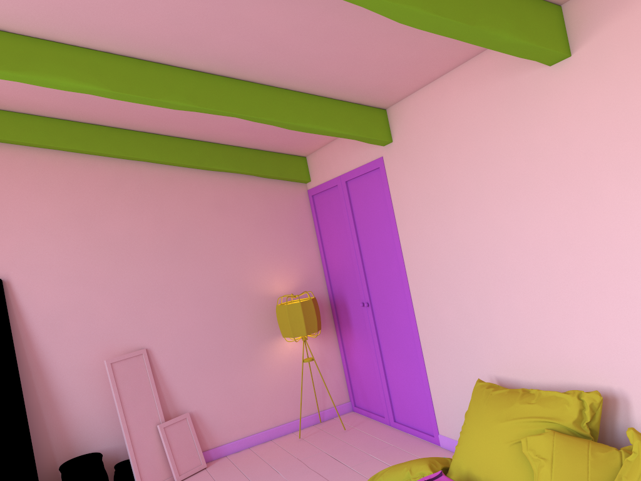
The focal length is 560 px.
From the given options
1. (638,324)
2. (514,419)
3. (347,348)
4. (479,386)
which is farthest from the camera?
(347,348)

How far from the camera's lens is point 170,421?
5391mm

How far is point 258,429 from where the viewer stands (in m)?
5.88

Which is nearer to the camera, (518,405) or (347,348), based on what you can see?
(518,405)

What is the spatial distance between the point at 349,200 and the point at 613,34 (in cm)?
305

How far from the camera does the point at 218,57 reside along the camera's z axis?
3789 millimetres

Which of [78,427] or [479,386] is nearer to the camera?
[479,386]

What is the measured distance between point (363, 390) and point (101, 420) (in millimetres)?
2665

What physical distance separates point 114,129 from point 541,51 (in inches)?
158

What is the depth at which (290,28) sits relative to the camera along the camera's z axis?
3351 mm

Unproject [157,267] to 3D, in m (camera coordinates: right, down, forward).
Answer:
(-1.64, 0.21, 5.60)

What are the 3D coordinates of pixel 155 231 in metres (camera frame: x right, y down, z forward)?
(-1.67, -0.16, 5.62)

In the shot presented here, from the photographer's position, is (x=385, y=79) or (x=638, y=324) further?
(x=385, y=79)

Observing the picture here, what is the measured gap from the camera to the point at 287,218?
621 cm

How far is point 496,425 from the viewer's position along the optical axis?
334 centimetres

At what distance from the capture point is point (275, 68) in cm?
393

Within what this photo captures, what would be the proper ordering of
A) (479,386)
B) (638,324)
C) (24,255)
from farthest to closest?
(24,255) > (479,386) > (638,324)

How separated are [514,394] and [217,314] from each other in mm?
3275

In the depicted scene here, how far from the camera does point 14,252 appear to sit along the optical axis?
5.09m

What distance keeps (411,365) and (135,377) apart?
262 centimetres

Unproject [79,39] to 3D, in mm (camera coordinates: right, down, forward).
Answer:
(-1562, -1344, 3592)

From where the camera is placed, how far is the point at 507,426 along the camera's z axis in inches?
129

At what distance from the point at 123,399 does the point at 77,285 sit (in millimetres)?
1156
